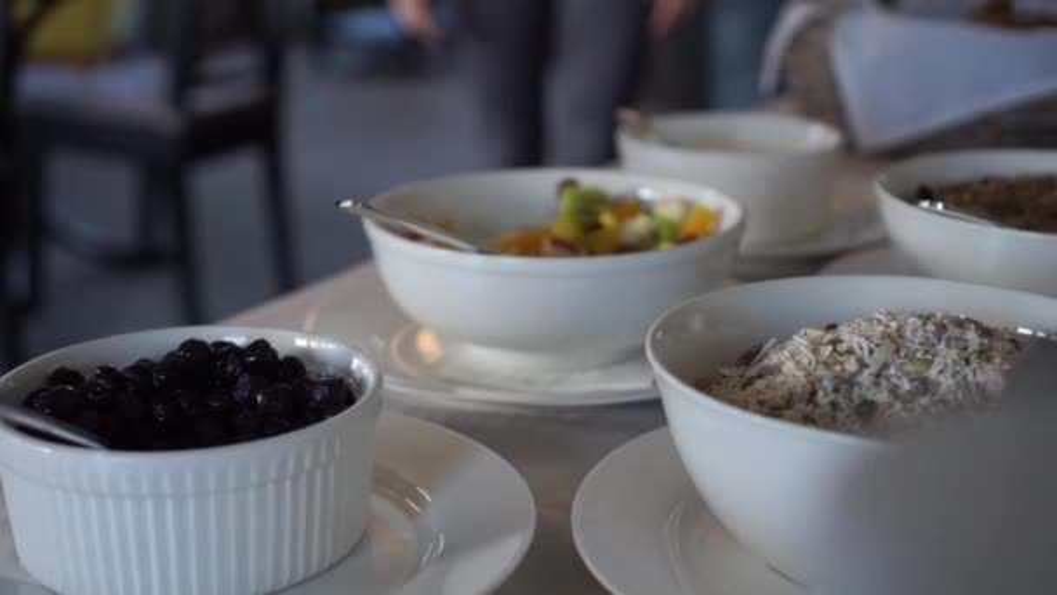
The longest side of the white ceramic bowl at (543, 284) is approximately 20.8 cm.
